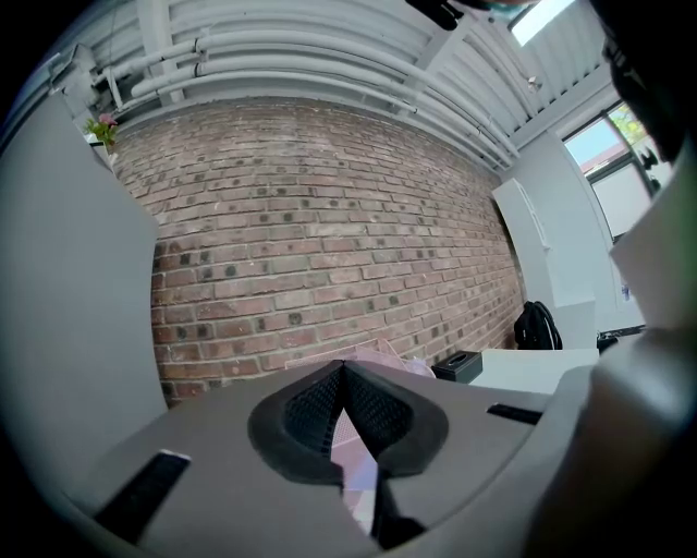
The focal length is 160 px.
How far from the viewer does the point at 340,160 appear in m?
0.689

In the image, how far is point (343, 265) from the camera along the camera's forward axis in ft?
1.890

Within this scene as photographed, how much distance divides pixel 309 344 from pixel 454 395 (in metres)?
0.484

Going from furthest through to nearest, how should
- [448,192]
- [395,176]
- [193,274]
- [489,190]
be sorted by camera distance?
[489,190], [448,192], [395,176], [193,274]

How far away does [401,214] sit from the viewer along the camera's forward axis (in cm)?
72.7

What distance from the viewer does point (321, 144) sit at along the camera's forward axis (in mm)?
682

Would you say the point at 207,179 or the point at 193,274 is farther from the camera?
the point at 207,179

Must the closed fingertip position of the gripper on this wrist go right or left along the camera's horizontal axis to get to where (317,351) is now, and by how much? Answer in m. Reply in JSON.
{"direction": "left", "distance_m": 0.099}

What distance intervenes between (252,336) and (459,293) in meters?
0.914

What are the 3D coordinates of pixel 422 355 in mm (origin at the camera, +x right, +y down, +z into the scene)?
(305, 314, 601)

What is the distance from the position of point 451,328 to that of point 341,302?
551 mm

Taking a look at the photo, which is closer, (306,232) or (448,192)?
(306,232)

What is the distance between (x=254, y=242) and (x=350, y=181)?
484 millimetres

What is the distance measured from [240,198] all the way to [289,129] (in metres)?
0.507

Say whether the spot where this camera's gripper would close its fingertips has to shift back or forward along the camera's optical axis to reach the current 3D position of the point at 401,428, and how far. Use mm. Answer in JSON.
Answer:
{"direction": "back", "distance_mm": 59}

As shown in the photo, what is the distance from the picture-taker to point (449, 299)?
0.714m

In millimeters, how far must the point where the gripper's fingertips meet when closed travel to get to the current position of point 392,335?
519

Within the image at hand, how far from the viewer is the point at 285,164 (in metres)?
0.593

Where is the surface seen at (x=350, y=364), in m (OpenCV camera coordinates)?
(0.002, 0.056, 0.100)

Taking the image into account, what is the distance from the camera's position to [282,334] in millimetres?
464

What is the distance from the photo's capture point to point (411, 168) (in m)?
0.860

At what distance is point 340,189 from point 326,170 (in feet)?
0.383

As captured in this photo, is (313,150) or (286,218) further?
(313,150)

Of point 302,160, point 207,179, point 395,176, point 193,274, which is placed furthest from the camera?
point 395,176

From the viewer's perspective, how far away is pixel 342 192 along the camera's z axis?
647 mm

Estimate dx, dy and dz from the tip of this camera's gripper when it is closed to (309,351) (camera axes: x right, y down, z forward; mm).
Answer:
(-122, 171, 367)

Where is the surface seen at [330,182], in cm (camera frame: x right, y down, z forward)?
(-6.9, -40.8, 63.9)
